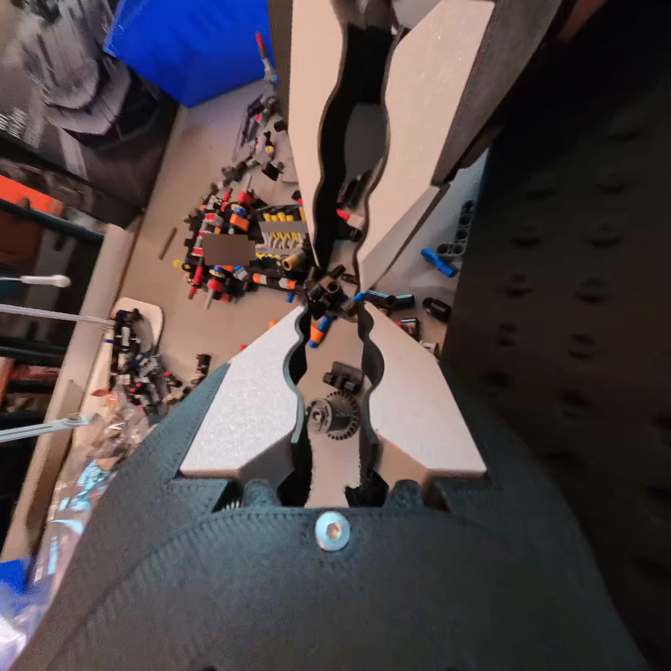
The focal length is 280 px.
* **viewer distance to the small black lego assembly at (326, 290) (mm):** 148
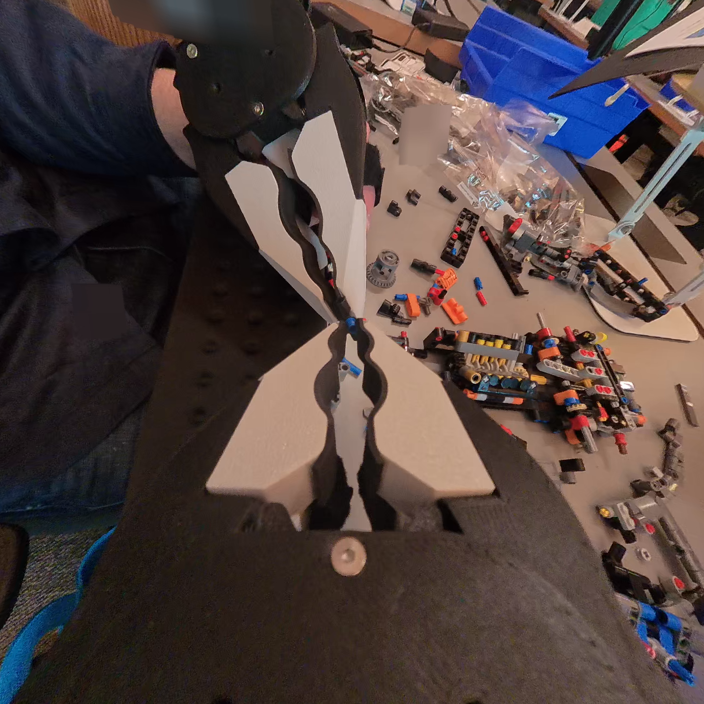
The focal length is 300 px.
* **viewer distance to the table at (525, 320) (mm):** 304
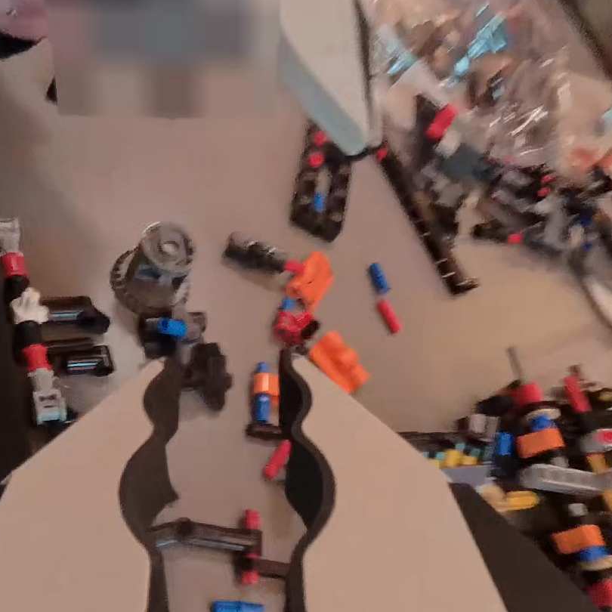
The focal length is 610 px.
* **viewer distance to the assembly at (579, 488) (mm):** 246
